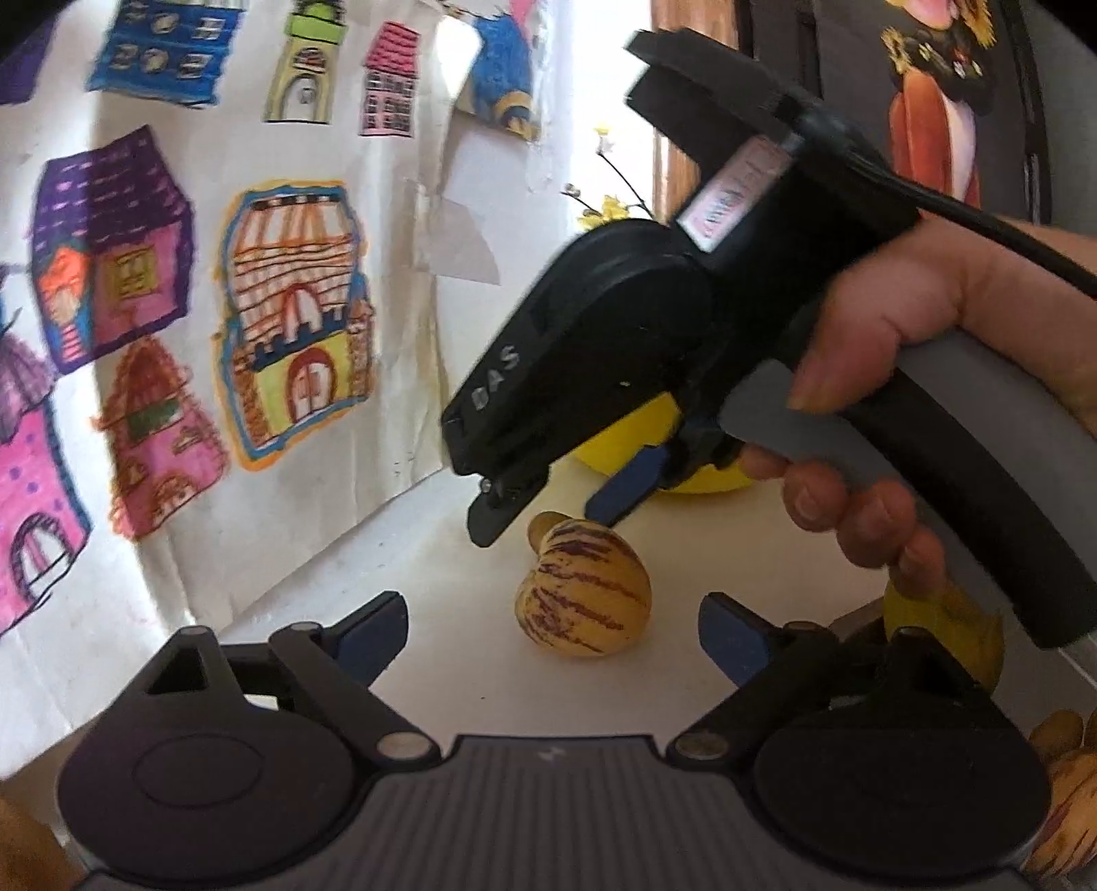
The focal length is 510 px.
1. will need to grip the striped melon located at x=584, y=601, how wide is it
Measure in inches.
Approximately 1.9 in.
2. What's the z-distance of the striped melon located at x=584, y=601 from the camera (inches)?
Approximately 6.9 in.
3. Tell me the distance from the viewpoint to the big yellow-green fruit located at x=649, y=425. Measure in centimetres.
Approximately 27.6 cm.
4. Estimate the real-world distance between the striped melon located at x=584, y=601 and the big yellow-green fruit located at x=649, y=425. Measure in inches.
Approximately 5.2 in.
